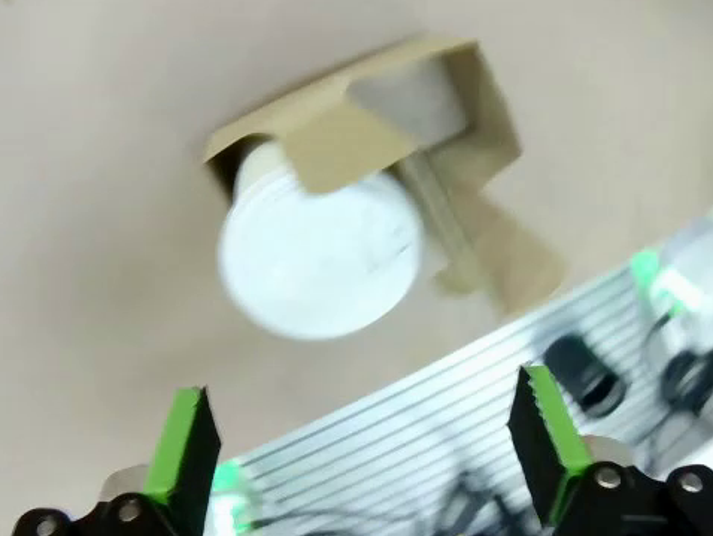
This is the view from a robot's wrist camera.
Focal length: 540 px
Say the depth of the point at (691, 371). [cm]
76 cm.
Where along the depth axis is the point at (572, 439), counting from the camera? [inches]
4 in.
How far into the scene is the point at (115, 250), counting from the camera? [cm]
39 cm.
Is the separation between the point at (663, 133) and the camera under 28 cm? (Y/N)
N.
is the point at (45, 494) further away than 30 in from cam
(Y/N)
N.
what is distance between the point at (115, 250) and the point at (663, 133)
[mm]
497 mm.
